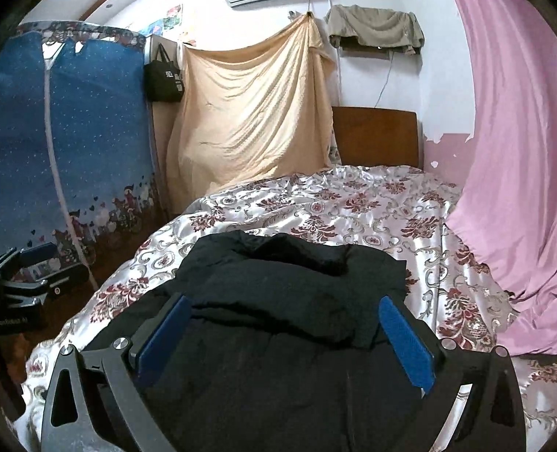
Could you estimate how far the surface at <447, 121> is from the camera, in feet? Roughly is fine. Answer in JSON.
Answer:
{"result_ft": 3}
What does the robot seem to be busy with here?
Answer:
Handling or folding a black garment
What's the length of the vector from the surface at <318, 296> to the spot located at <355, 202>, in feet? Roughly is fine. Answer in JSON.
Answer:
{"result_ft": 2}
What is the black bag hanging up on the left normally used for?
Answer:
Carrying belongings
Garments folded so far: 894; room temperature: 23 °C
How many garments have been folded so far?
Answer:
So far, 894 garments have been folded.
Let me know the depth of the spot located at <355, 202>. [feet] Roughly is fine. Answer in JSON.
Answer:
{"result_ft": 3}
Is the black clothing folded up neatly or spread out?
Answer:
Spread out
Quick check: how far is the surface at <171, 369> from the surface at <359, 68>, in feet? Roughly is fine. Answer in JSON.
Answer:
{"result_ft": 7}
